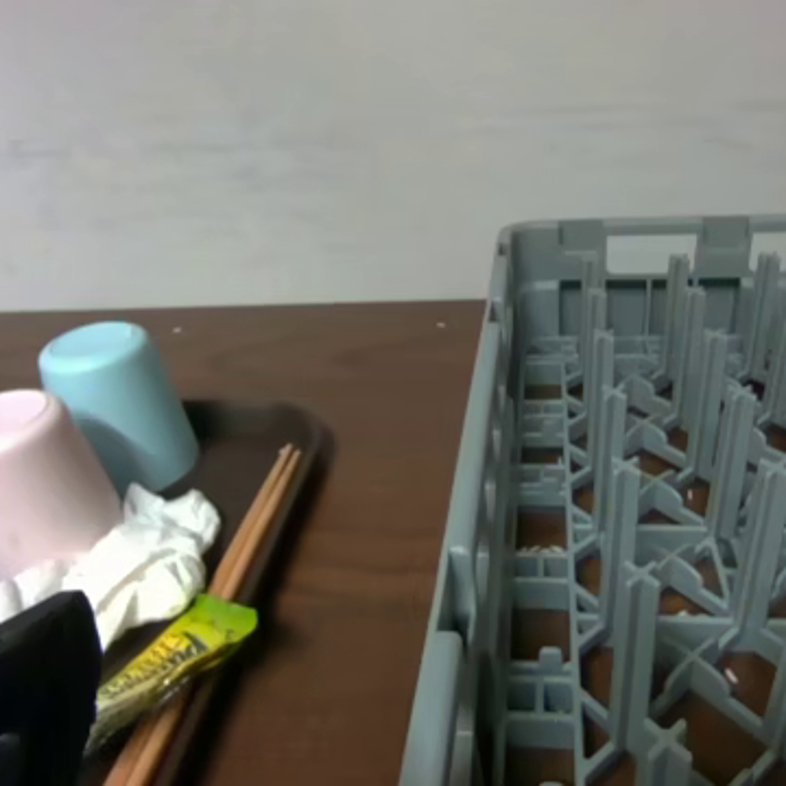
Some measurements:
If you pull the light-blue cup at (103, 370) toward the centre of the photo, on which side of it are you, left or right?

right

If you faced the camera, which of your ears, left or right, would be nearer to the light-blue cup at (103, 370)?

right

